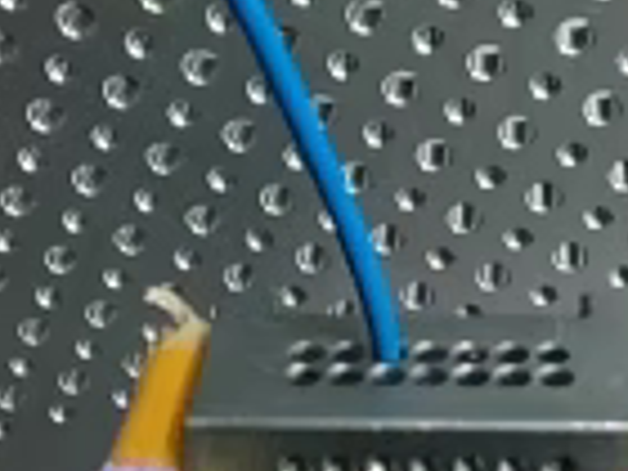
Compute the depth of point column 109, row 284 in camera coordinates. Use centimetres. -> 34.8
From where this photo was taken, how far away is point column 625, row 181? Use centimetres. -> 31.1
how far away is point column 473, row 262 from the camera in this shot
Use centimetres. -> 32.9
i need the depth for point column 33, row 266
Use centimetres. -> 34.6
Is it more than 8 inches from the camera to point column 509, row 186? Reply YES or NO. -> YES
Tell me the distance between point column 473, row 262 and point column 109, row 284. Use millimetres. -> 93
